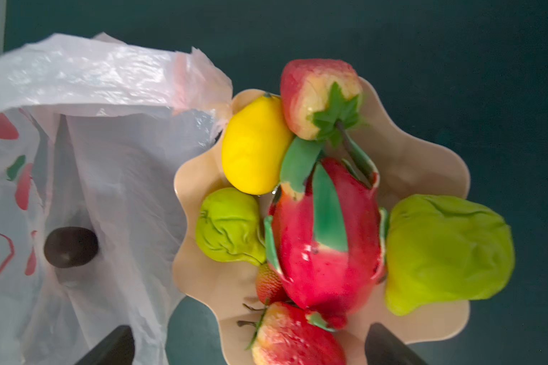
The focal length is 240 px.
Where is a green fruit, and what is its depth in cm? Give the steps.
Position in the image: (451, 250)
Opposite edges: (449, 300), (452, 196)
Size in the image = √((452 - 449)² + (300 - 196)²) = 104 px
Real size ≈ 5.8 cm
Depth = focal length × real size / size in the image = 240 × 5.8 / 104 = 13.4 cm
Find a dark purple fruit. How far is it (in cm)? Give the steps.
Position in the image: (72, 247)
Opposite edges: (67, 226), (74, 266)
Size in the image = √((74 - 67)² + (266 - 226)²) = 41 px
Real size ≈ 5.4 cm
Depth = focal length × real size / size in the image = 240 × 5.4 / 41 = 31.6 cm
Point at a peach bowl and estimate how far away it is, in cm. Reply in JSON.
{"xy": [418, 165], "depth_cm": 18.8}
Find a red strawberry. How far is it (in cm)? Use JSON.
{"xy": [267, 282], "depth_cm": 22.9}
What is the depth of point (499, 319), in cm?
20.6
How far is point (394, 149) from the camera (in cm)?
20.0
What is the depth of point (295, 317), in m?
0.200
